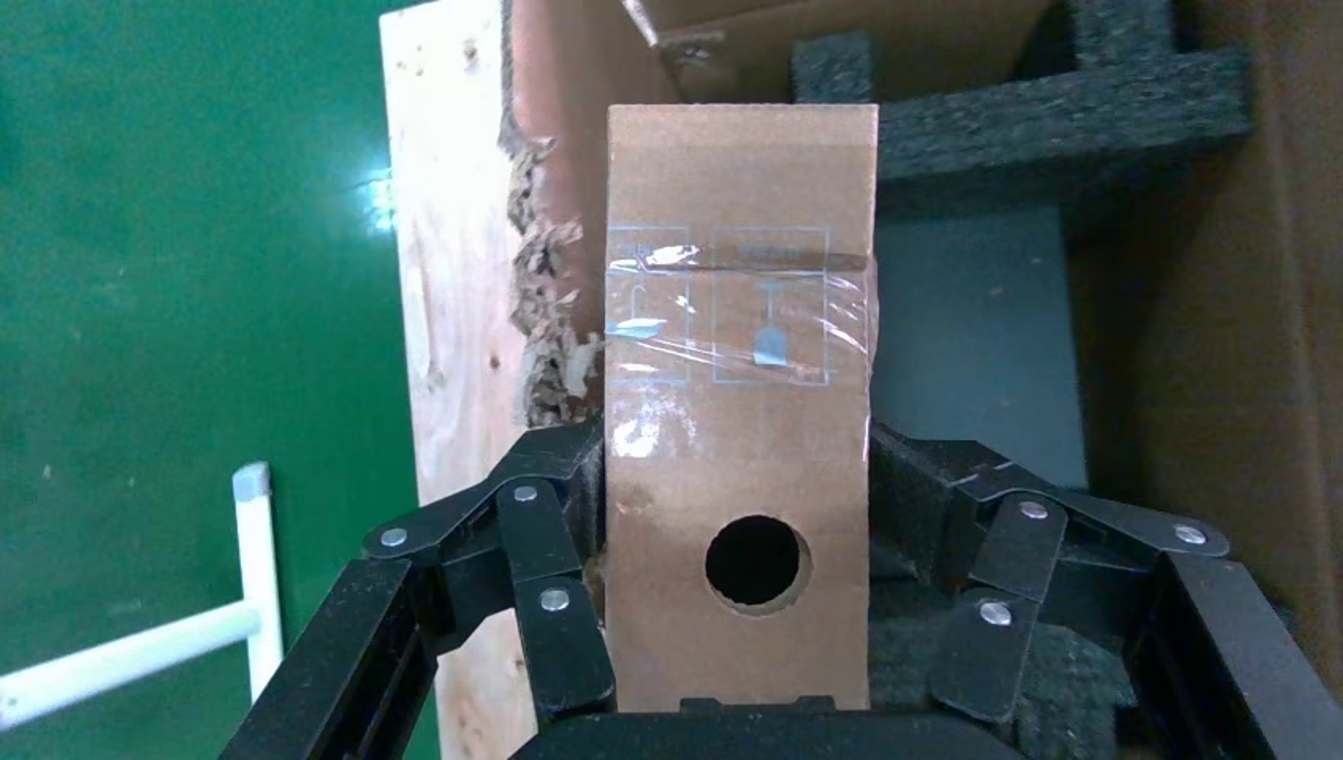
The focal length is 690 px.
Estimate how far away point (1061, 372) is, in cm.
38.9
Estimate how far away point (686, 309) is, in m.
0.142
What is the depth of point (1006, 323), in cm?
39.4
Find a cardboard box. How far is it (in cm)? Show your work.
Location: (743, 181)
Edges: (607, 408), (867, 408)
Apparent size = 867 - 607 = 260 px
Actual size ≈ 5.3 cm
Distance from the camera = focal length * actual size / apparent size = 690 * 5.3 / 260 = 14.1 cm
